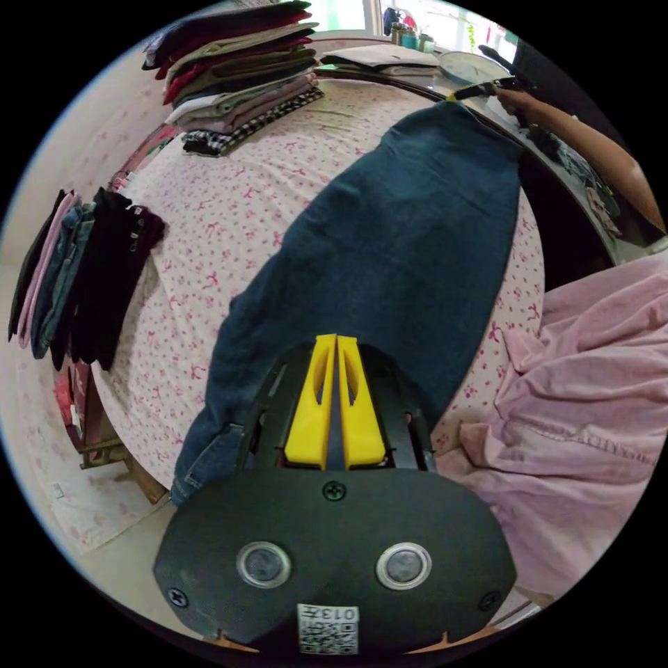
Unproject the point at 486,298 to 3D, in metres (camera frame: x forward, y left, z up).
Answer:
(0.210, -0.196, 0.053)

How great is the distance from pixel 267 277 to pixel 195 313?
0.168 metres

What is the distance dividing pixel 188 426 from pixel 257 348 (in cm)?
21.7

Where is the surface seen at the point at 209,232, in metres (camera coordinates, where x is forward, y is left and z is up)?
(0.270, 0.225, 0.188)

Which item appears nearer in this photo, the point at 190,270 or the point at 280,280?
the point at 280,280

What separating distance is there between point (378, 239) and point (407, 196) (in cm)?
9.6

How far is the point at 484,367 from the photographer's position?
21.4cm

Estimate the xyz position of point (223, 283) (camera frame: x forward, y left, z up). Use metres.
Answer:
(0.258, 0.172, 0.083)

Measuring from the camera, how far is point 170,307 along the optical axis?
266 mm

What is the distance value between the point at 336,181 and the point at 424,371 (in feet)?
0.902

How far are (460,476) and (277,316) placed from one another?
1.002 feet

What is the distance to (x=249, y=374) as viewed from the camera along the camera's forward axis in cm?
19.8

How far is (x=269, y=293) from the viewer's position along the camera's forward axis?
0.634 feet

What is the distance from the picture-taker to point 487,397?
0.211 meters

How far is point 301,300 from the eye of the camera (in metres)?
0.212

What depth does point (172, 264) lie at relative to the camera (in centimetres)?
27.5

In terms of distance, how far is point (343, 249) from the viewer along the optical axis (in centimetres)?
21.9

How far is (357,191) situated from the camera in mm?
219

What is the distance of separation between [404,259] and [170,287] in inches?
15.34
